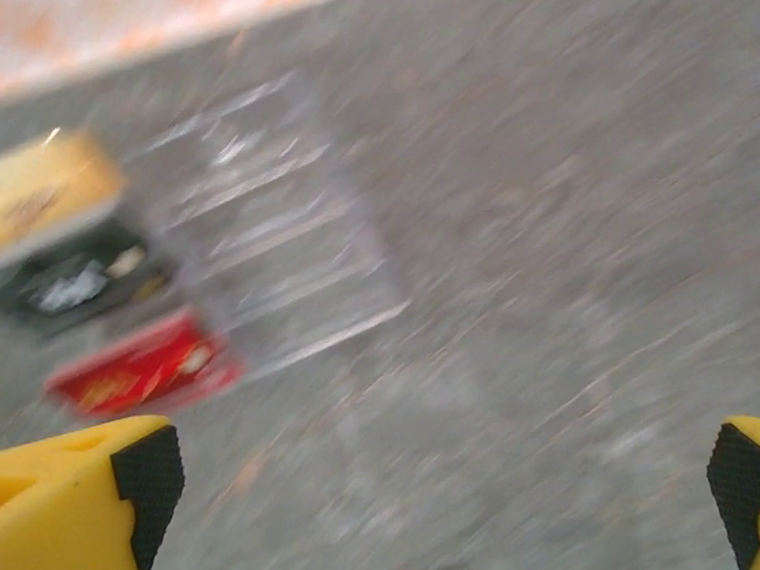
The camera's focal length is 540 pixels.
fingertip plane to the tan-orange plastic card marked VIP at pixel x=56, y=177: 17.5 cm
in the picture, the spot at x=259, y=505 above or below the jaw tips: below
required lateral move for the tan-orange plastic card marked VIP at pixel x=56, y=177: left
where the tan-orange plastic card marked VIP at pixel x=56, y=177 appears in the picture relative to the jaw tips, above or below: above
